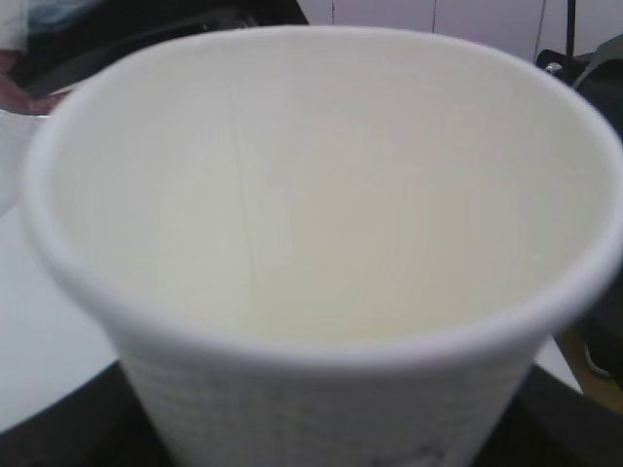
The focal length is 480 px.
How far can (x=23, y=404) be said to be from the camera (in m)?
0.357

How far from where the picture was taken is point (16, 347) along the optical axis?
407mm

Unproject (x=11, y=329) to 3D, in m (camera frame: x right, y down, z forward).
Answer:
(-0.266, 0.099, 0.427)

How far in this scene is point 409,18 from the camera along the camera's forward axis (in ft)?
4.885

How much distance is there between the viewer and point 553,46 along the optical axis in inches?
61.15

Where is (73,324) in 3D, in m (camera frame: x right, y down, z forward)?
(-0.211, 0.095, 0.428)

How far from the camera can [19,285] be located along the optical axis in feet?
1.574

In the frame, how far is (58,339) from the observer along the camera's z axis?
16.30 inches

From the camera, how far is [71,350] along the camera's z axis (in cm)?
40.2

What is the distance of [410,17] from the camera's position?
4.881 feet

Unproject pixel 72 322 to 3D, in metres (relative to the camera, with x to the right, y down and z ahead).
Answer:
(-0.213, 0.094, 0.430)

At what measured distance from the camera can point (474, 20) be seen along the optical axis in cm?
149.5
